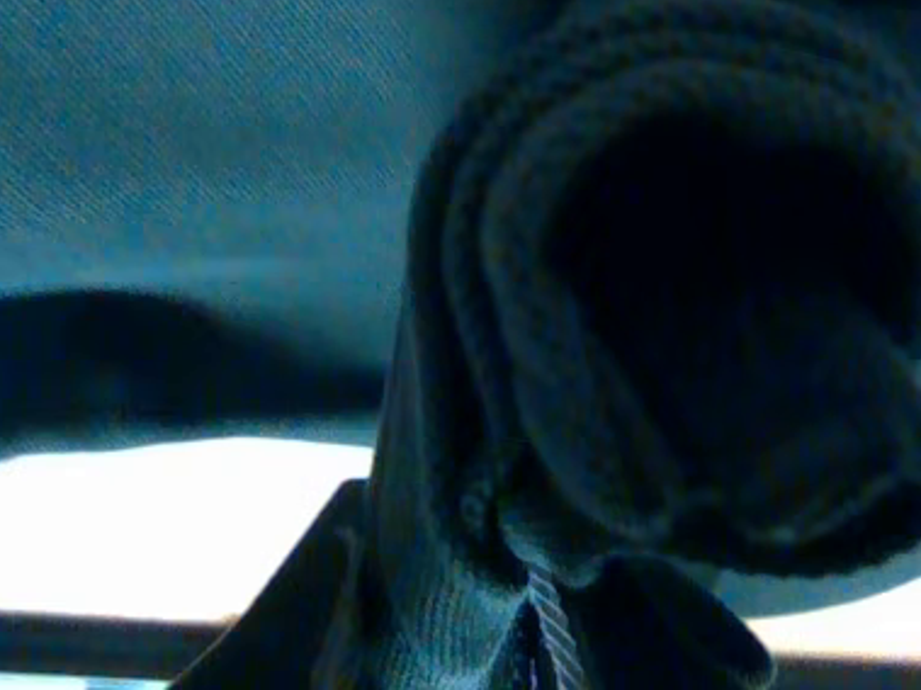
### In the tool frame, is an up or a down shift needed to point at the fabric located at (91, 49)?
up

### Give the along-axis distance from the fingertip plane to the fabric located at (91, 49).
38 mm

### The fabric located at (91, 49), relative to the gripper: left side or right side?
left

